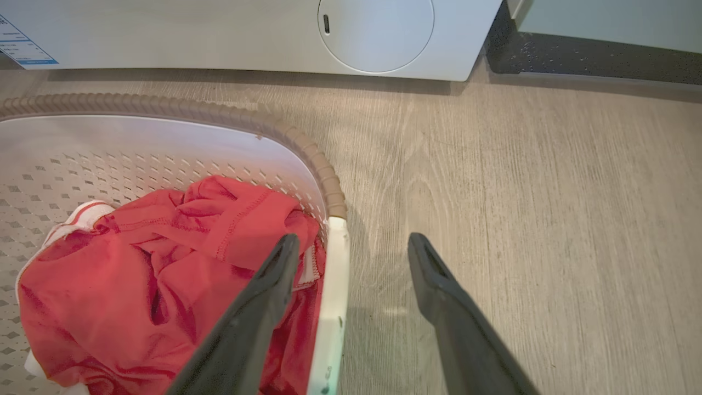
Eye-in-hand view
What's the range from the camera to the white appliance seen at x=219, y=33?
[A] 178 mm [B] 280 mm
[B]
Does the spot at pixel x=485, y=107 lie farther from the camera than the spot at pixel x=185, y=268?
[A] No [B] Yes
[B]
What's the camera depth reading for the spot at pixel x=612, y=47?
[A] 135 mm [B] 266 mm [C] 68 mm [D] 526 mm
[B]
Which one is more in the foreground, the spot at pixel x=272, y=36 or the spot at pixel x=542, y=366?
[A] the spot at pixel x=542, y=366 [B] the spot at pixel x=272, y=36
[A]
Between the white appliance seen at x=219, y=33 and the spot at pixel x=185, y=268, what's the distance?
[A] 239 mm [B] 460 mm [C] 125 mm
[A]
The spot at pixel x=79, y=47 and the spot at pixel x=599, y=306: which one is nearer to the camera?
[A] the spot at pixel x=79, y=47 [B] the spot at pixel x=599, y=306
[B]
